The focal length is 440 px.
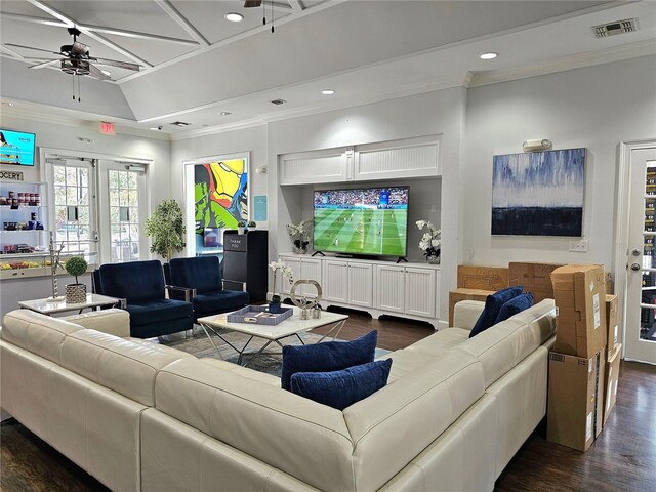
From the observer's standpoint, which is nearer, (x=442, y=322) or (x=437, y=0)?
(x=437, y=0)

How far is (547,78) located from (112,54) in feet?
17.2

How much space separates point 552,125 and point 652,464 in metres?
3.42

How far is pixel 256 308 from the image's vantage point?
166 inches

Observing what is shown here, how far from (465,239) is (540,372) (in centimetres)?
291

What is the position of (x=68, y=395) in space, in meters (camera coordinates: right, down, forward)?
(-1.28, 0.73, 2.17)

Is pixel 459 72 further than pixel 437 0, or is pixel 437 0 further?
pixel 459 72

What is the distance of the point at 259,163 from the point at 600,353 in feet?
19.5

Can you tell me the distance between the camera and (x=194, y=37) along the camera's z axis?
4.89 metres

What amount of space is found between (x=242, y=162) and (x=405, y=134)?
11.9 feet

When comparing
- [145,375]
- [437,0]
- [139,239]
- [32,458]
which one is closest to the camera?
[145,375]

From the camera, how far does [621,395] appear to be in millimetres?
3500

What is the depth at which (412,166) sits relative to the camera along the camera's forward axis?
5684 mm

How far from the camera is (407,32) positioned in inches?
165

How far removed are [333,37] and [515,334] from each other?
3.48 meters

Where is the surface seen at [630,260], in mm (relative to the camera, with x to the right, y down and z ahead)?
(2990, 147, 4352)

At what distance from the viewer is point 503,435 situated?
2.14 meters

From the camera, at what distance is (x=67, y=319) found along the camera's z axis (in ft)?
10.00

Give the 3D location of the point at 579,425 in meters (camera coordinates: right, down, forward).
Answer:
(1.51, 1.08, 2.65)

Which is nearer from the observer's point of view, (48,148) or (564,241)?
(564,241)

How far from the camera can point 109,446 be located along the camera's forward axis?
194cm

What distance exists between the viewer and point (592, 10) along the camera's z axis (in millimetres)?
3514

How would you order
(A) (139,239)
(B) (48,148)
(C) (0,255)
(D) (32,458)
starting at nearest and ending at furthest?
(D) (32,458) < (C) (0,255) < (B) (48,148) < (A) (139,239)
